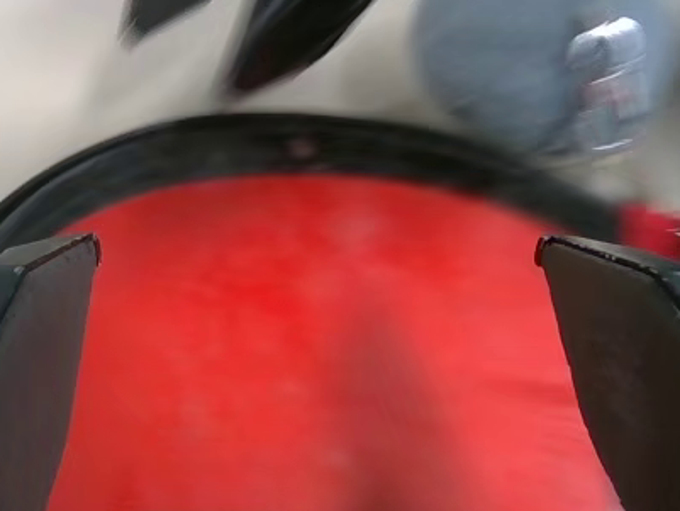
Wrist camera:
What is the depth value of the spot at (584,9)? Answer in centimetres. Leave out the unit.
17.3
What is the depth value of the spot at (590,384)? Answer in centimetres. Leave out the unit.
9.4
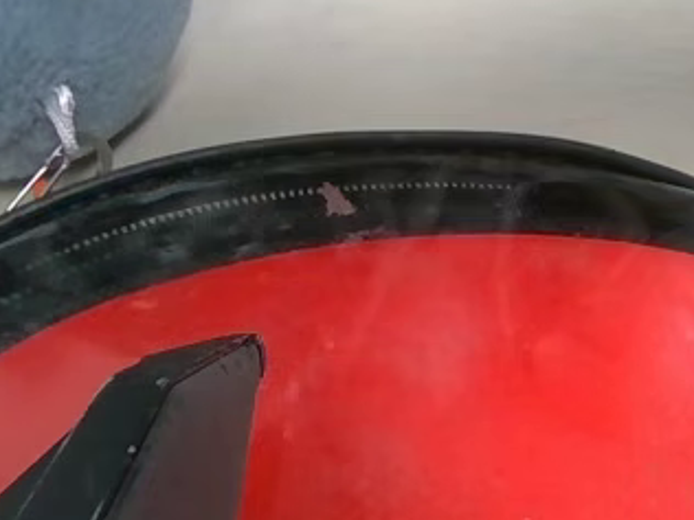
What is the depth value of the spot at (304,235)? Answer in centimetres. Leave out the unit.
13.9
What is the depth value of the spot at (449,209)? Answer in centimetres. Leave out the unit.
13.8
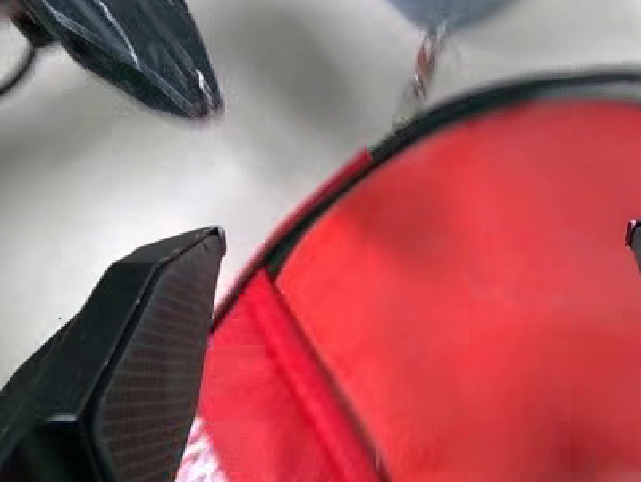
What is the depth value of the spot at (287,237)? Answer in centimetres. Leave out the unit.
19.6
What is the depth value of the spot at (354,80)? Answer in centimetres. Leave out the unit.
23.3
